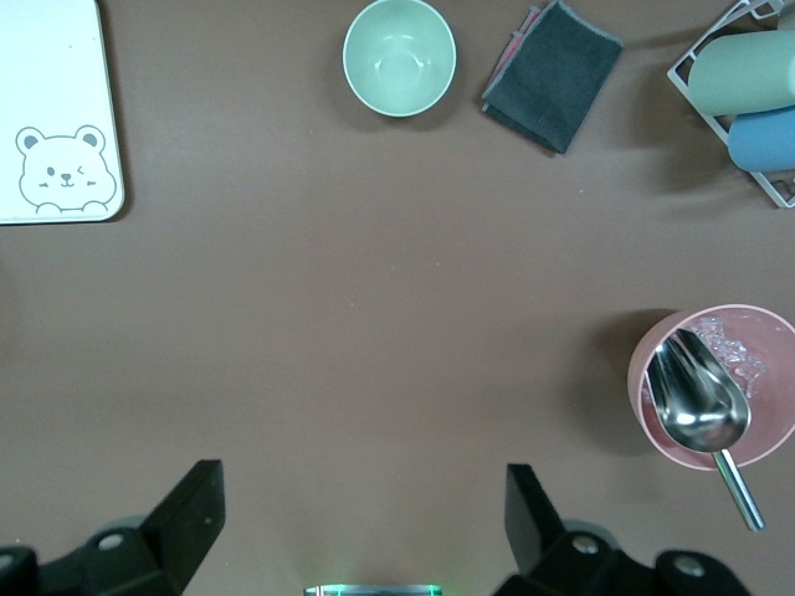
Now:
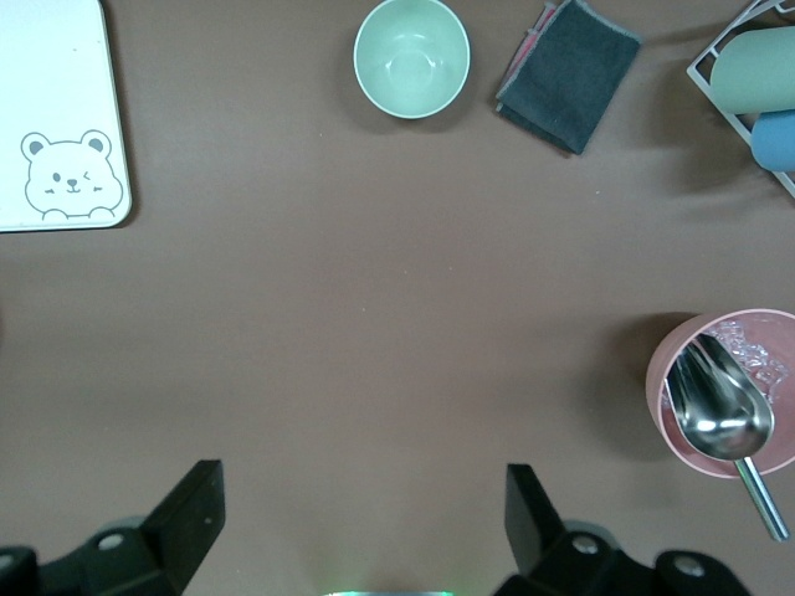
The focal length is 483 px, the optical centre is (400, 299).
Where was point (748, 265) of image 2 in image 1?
[727, 263]
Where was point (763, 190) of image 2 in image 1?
[741, 190]
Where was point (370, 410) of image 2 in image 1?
[358, 403]
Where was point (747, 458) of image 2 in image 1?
[724, 451]
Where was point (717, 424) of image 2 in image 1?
[696, 417]
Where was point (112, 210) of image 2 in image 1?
[105, 204]
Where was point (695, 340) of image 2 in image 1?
[675, 336]
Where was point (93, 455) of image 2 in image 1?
[83, 446]
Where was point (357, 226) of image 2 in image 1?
[346, 222]
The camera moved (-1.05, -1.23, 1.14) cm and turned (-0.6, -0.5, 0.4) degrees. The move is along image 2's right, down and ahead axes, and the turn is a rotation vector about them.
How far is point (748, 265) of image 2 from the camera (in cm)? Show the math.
Match in image 1: (727, 263)
Lens distortion: small
With the camera's turn undone = (727, 263) rotated by (0.6, 0.5, -0.4) degrees = (733, 255)
Shift in x = 733 - 748 = -15 px
Pixels from centre = 733 - 400 = 333 px
Depth = (focal length * move right - pixels from centre * move ahead) / shift = (483 * (-1.05) - 333 * 1.14) / (-15) = (-507.15 - 379.62) / (-15) = -886.77 / (-15) = 59.1 cm
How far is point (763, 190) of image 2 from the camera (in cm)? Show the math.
Match in image 1: (741, 190)
Lens distortion: small
With the camera's turn undone = (741, 190) rotated by (0.6, 0.5, -0.4) degrees = (747, 182)
Shift in x = 747 - 763 = -16 px
Pixels from centre = 747 - 400 = 347 px
Depth = (focal length * move right - pixels from centre * move ahead) / shift = (483 * (-1.05) - 347 * 1.14) / (-16) = (-507.15 - 395.58) / (-16) = -902.73 / (-16) = 56.4 cm
